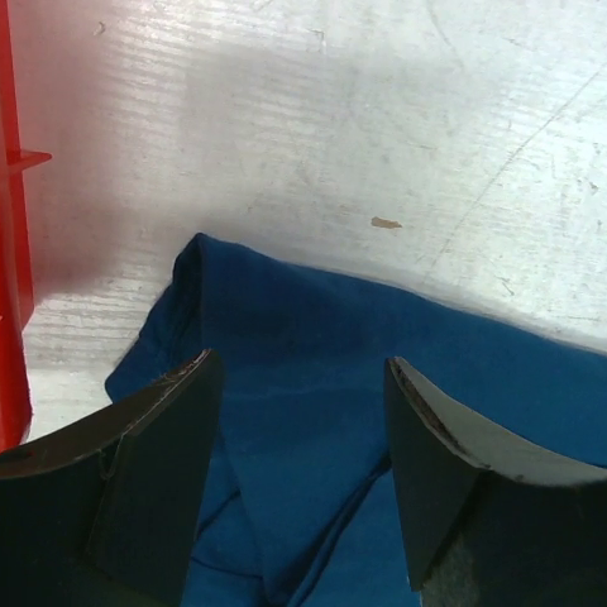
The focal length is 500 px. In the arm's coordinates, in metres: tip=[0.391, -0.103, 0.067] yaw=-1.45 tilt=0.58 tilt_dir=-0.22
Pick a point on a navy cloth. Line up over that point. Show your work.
Navy cloth: at (299, 517)
Spot straight below the gripper: (282, 319)
Error right in the picture ~ 0.006 m
Error up in the picture ~ -0.100 m
Picture right, in the arm's axes = (cos(yaw), sin(yaw)) = (cos(-1.45), sin(-1.45)) = (0.121, -0.993)
Picture up, in the arm's axes = (-sin(yaw), cos(yaw)) = (0.993, 0.121)
Move = error right * picture right + error up * picture up = 0.006 * (0.121, -0.993) + (-0.100) * (0.993, 0.121) = (-0.099, -0.018) m
Goal = tip + move = (0.391, -0.103) + (-0.099, -0.018) = (0.292, -0.121) m
Length of the move = sqrt((-0.099)**2 + (-0.018)**2) = 0.101 m
Lined up before the move (within 0.02 m)? 0.101 >= 0.02, so no
